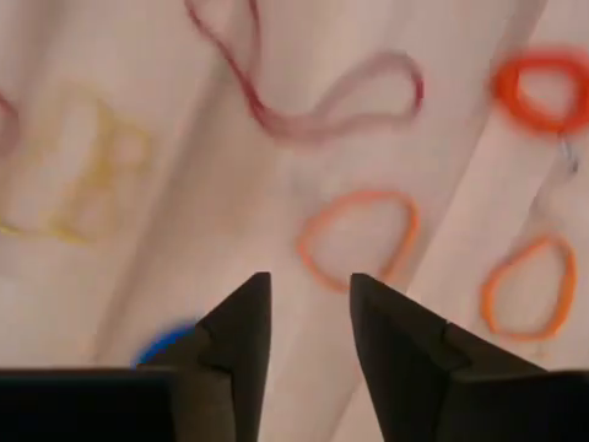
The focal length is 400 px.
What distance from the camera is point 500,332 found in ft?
0.761

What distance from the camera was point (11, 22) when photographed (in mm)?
170

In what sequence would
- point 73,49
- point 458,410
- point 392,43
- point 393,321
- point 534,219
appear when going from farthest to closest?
point 534,219, point 392,43, point 73,49, point 393,321, point 458,410

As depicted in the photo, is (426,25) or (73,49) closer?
(73,49)

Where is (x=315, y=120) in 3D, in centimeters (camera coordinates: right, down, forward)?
(1.0, -5.0, 19.8)

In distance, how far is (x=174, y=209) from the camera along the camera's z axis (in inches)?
7.58

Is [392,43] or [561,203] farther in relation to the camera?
[561,203]

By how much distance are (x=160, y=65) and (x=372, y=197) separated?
0.400 feet

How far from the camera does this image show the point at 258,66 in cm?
19.0

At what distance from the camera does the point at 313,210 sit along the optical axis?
0.204 metres

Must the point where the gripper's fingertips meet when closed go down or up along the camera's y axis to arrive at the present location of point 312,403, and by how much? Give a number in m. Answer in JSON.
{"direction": "down", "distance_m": 0.081}

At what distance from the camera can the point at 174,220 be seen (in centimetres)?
19.3

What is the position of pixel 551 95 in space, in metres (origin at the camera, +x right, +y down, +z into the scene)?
(0.136, -0.067, 0.216)

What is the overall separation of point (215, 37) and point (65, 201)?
0.105m

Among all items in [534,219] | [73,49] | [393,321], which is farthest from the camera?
[534,219]

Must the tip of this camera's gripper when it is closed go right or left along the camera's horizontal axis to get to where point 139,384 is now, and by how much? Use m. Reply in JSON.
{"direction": "left", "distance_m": 0.019}

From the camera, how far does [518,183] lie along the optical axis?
22.1 centimetres

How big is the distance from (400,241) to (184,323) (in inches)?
4.76

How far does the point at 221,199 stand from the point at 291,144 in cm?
4.4

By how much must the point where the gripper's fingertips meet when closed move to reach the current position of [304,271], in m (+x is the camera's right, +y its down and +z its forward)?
(0.000, 0.006, 0.098)

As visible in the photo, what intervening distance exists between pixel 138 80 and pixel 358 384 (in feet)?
0.640

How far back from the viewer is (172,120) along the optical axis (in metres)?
0.187

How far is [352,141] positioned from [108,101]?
11.9cm

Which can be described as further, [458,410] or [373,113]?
[373,113]

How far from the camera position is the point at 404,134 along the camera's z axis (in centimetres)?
20.7

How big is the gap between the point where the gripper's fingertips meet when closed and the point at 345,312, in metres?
0.111

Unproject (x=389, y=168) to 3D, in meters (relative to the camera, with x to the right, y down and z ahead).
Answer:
(0.049, -0.027, 0.208)
